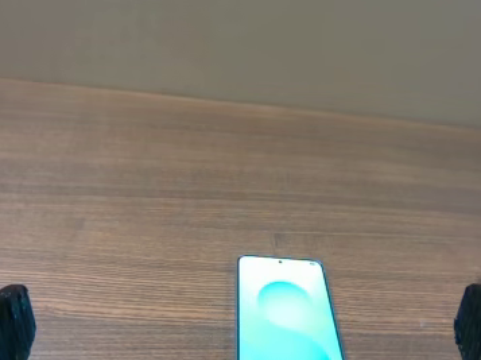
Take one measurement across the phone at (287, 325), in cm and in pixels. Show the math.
Actual span ~ 6.9 cm
Edges: (237, 325), (336, 325)
Apparent span = 336 - 237 = 99 px
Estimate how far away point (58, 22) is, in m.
0.55
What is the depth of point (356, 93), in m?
0.63
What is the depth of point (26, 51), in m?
0.57
